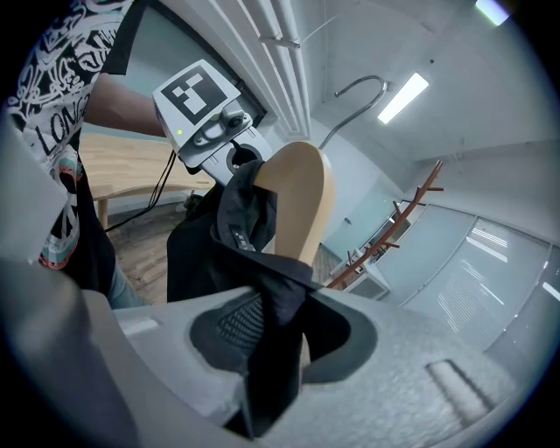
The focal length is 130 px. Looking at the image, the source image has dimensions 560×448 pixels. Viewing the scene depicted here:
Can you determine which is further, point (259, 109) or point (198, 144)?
point (259, 109)

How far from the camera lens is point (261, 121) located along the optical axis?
7.085 feet

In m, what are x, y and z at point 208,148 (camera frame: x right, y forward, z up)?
(-0.092, 0.139, 0.090)

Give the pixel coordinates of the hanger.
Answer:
(301, 197)

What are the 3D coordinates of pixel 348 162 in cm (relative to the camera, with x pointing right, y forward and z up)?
(157.2, 282.7, 140.2)

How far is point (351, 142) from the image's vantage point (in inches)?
105.66

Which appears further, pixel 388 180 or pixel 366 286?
pixel 388 180

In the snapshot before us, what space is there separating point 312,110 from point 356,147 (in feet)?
4.497

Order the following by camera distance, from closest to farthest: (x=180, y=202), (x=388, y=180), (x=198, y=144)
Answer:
(x=198, y=144) < (x=180, y=202) < (x=388, y=180)

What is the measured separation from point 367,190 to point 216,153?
354.3 cm

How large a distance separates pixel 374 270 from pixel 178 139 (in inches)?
100.52

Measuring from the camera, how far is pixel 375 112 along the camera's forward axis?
2.010 metres

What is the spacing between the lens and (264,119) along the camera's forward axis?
7.013ft

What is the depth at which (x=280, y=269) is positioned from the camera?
94mm

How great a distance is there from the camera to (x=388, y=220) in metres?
2.913

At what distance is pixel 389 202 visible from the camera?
110.05 inches

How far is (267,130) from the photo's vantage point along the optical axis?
2.196 metres

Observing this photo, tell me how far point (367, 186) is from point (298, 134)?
6.907 ft
